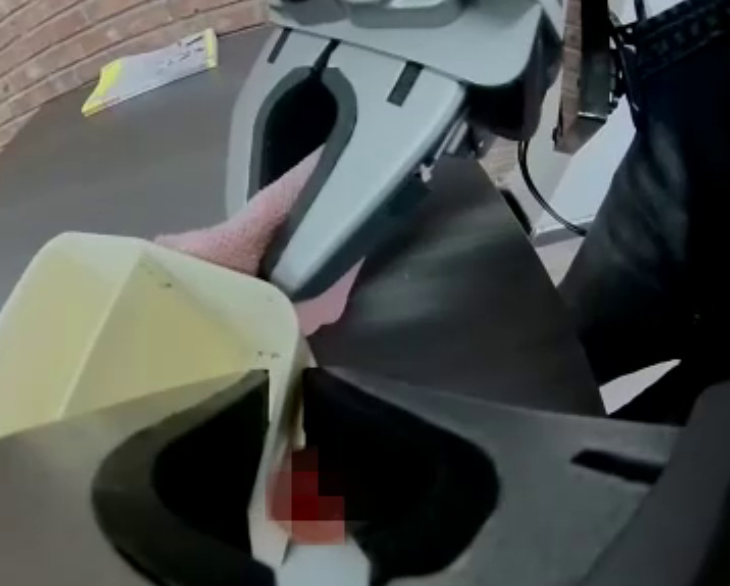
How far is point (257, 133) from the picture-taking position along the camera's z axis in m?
0.10

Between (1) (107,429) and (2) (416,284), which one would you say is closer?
(1) (107,429)

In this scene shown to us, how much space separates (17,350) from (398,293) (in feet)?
0.66

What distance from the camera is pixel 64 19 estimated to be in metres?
0.27

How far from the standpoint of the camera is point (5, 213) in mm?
228

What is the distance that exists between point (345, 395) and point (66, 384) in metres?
0.13

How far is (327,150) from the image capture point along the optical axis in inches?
3.58

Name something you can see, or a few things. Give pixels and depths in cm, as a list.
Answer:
- cloth (249, 241): 10.0 cm

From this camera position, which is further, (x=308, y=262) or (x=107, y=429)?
(x=308, y=262)

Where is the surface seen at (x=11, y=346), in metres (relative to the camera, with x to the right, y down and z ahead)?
(-0.144, 0.034, 0.079)

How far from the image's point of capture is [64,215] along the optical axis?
22.4 cm

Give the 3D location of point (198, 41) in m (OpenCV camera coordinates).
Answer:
(-0.298, -0.476, 0.400)

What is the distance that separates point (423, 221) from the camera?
8.49 inches

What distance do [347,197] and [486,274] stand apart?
135 mm

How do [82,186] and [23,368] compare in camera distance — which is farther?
[82,186]

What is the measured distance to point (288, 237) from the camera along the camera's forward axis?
0.10 meters

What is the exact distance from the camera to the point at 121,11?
1.042 ft

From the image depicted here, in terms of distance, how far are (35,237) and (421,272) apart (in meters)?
0.39
